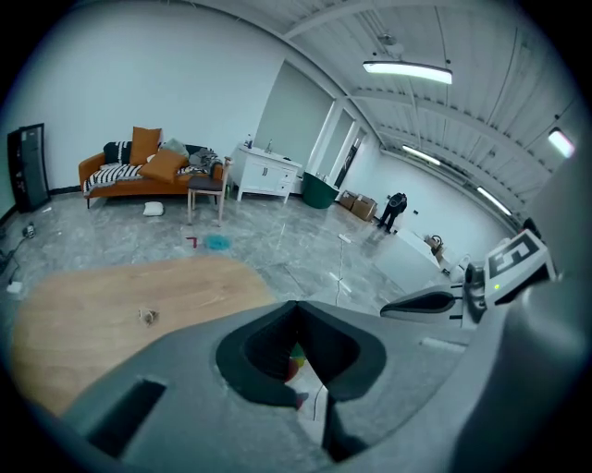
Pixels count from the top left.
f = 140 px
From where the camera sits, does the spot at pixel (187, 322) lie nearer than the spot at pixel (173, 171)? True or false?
True
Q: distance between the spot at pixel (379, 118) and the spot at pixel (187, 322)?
Around 5.03 m
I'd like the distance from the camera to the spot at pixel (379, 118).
Around 2.90 m
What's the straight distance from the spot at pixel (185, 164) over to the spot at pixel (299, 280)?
Around 1.90 m
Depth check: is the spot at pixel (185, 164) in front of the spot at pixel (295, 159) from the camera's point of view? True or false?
True
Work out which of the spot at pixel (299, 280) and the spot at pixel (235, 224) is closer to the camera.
The spot at pixel (299, 280)
